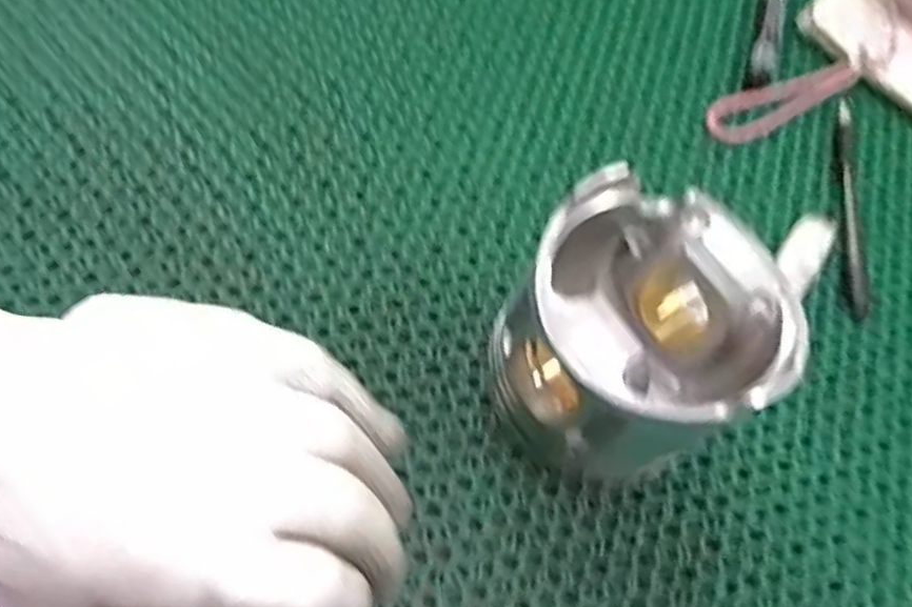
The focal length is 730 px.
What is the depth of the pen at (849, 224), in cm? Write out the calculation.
Edges: (839, 101), (861, 322)
True span across the line of sight ≈ 13.3 cm
Span in pixels = sqrt((861 - 839)^2 + (322 - 101)^2) = 222 px
Depth = focal length * true span / span in pixels = 730 * 13.3 / 222 = 43.7 cm
